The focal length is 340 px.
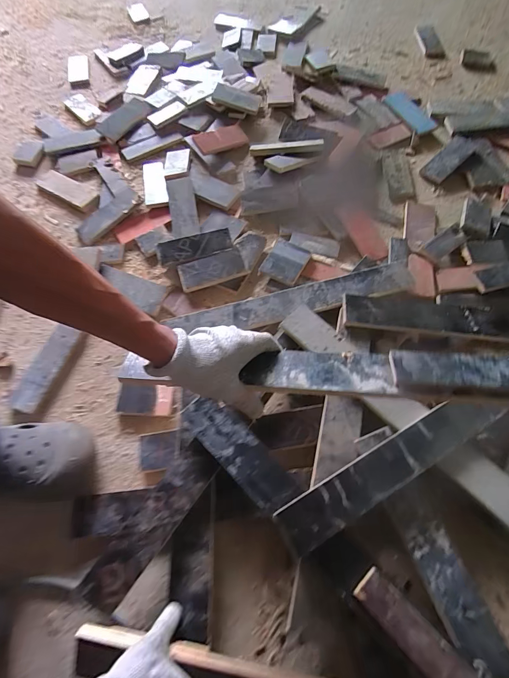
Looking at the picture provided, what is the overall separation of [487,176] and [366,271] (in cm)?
46.8

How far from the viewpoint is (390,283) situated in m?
0.68

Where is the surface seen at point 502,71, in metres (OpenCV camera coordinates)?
(0.758, -0.818, 1.036)

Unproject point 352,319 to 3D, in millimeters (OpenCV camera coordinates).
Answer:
(182, -36, 631)

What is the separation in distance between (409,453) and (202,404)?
1.074 feet

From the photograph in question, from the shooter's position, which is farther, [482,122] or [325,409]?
[482,122]

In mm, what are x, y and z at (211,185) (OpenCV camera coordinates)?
(-109, -394, 871)

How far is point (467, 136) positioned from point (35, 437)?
3.941 ft

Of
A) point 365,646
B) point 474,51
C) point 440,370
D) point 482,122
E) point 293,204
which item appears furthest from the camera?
point 474,51

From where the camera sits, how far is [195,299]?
2.437 feet

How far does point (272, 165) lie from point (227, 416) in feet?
2.16

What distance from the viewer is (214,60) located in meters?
1.10

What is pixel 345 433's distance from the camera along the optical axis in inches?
21.74

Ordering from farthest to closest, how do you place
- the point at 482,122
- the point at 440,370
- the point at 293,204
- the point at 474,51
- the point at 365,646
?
the point at 474,51
the point at 482,122
the point at 293,204
the point at 365,646
the point at 440,370

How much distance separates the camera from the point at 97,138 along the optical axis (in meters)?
0.95

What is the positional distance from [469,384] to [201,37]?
1.48 m

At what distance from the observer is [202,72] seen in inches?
41.82

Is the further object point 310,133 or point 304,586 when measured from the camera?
point 310,133

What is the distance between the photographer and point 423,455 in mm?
508

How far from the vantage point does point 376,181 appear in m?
0.85

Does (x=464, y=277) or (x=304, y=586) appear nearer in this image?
(x=304, y=586)

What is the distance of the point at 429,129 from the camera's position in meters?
0.94

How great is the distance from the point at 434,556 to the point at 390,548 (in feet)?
0.19
